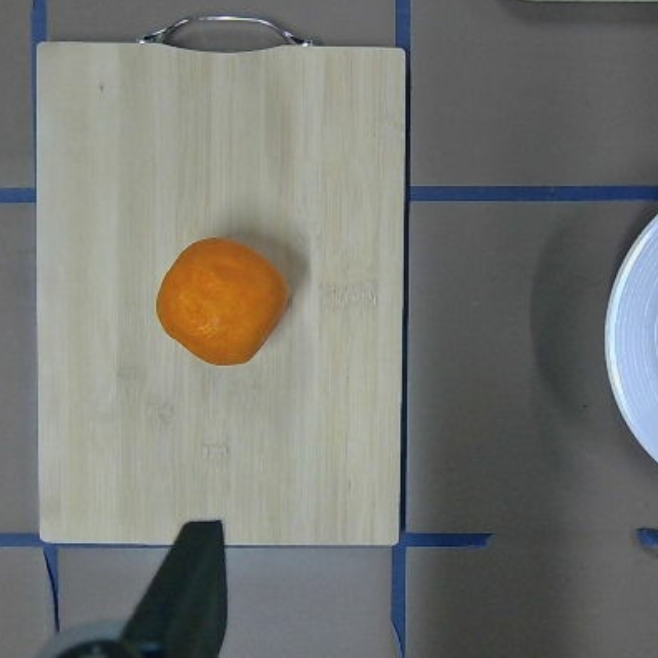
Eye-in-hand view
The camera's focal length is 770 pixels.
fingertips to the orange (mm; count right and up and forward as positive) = -111, +6, +283
